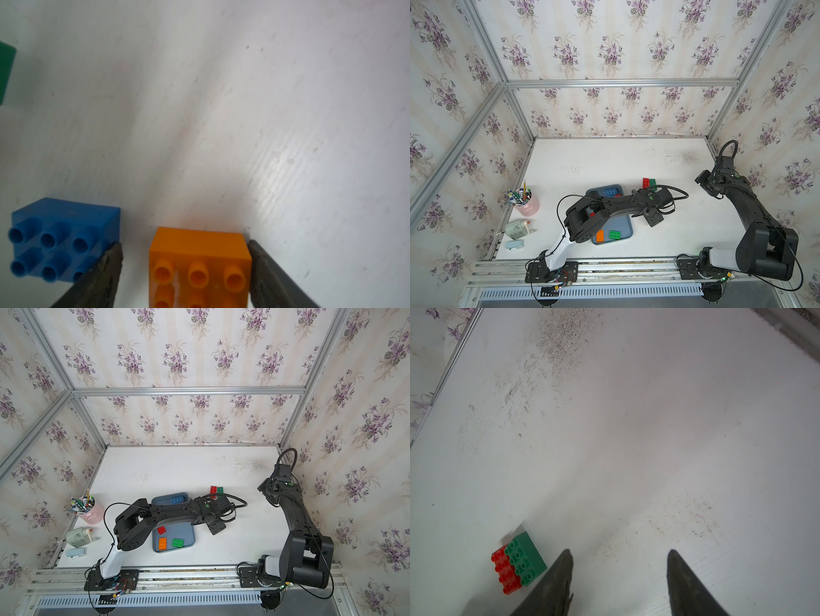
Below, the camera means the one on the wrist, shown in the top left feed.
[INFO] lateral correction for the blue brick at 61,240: left
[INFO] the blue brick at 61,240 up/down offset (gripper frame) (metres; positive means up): 0.016
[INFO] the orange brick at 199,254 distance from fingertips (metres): 0.019
